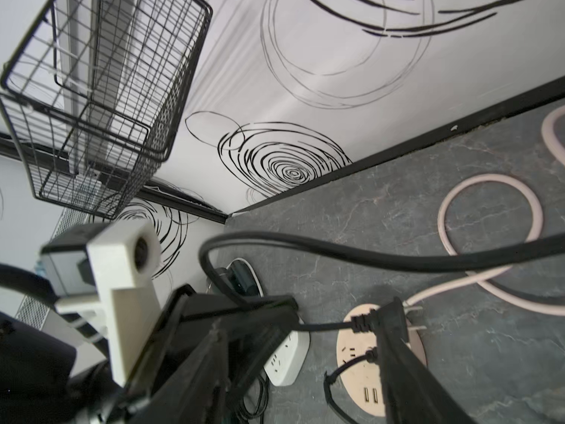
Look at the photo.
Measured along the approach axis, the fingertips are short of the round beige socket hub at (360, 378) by 0.119 m.
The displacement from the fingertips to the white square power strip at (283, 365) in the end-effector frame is 0.032 m left, 0.318 m down and 0.187 m forward.
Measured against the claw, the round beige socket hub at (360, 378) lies right.
